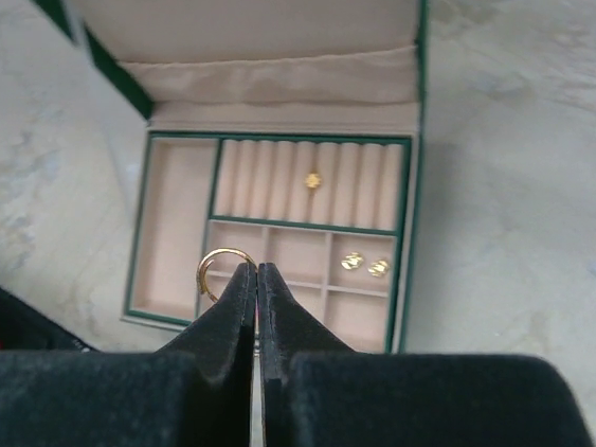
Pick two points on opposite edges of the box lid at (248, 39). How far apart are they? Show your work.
True span ≈ 22.0 cm
Opposite edges: (89, 39), (417, 39)
Span in the image = 417 - 89 = 328 px
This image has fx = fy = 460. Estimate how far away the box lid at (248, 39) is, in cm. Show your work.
Depth = focal length × true span / span in the image = 460 × 22.0 / 328 = 30.9 cm
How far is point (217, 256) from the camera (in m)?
0.375
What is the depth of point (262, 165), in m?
0.360
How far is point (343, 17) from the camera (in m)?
0.264
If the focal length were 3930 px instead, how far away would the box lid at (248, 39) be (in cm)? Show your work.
Depth = focal length × true span / span in the image = 3930 × 22.0 / 328 = 263.6 cm
